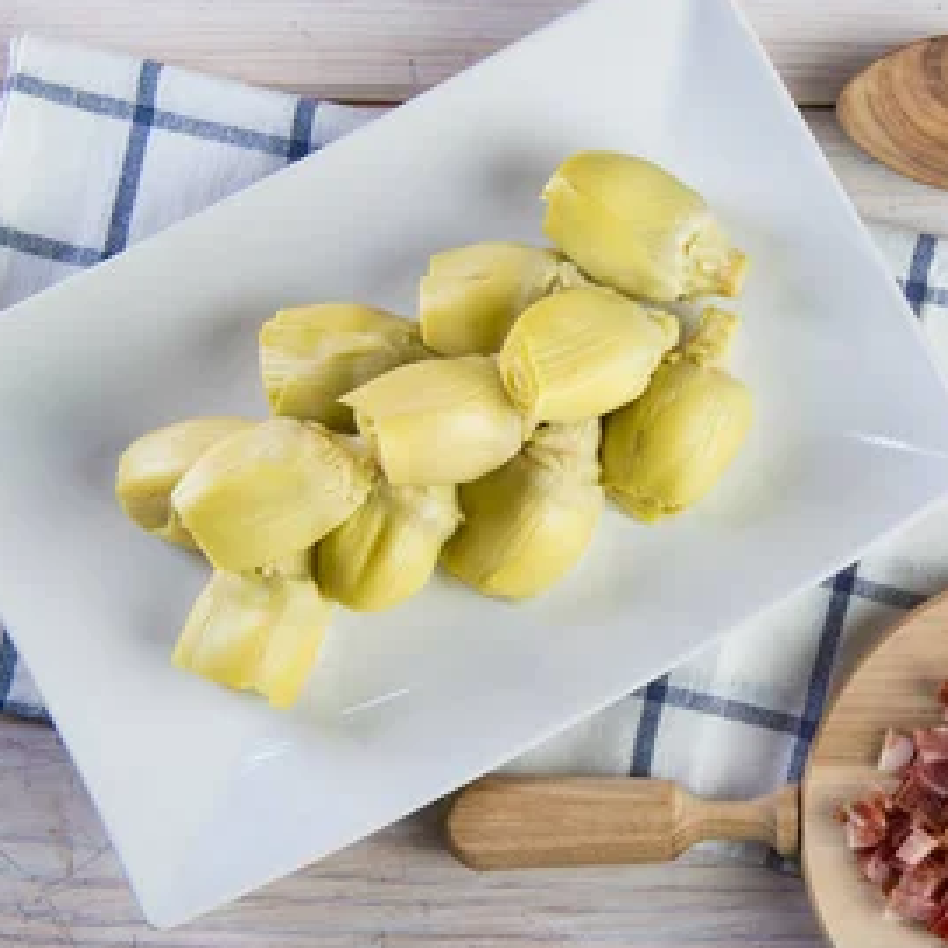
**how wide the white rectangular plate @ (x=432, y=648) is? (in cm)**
19.6 cm or so.

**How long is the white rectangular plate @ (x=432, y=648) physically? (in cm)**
Roughly 29.6 cm at its longest.

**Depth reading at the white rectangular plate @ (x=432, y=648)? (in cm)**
I'd say 89.9 cm.

